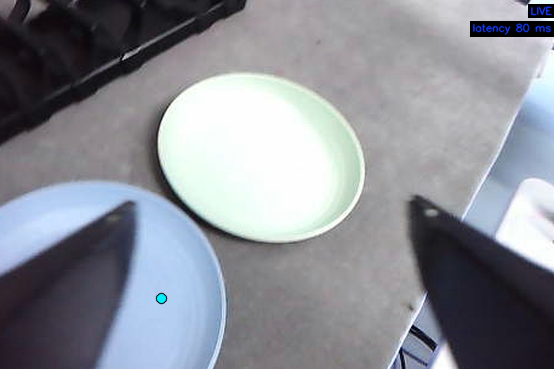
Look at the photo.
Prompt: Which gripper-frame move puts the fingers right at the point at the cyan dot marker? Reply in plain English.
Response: Approximately 0.084 m left, 0.209 m down and 0.221 m forward.

